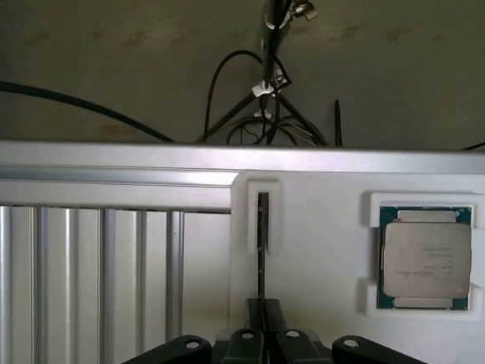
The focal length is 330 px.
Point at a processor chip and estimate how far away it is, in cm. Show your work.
Position in the image: (425, 242)
Opposite edges: (424, 308), (426, 208)
Span in pixels = √((426 − 424)² + (308 − 208)²) = 100 px
Physical span ≈ 5.2 cm
Distance = focal length × physical span ÷ span in pixels = 330 × 5.2 ÷ 100 = 17.2 cm
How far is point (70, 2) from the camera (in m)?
1.043
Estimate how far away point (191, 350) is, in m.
0.097
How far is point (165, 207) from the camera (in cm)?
19.0
